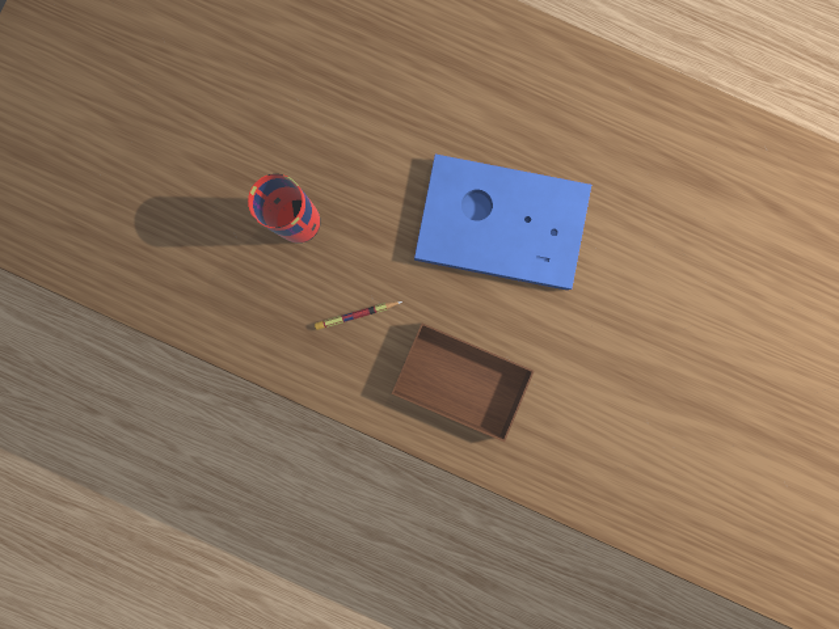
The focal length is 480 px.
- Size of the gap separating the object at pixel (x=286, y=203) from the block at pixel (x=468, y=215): 5.0 inches
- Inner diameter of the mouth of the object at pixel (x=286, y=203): 2.2 inches
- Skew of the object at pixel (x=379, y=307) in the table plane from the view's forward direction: 71°
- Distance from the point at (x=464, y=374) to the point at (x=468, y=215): 7.9 inches
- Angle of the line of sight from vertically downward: 2°
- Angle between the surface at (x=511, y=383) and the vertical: 89°
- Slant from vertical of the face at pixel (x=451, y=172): 90°
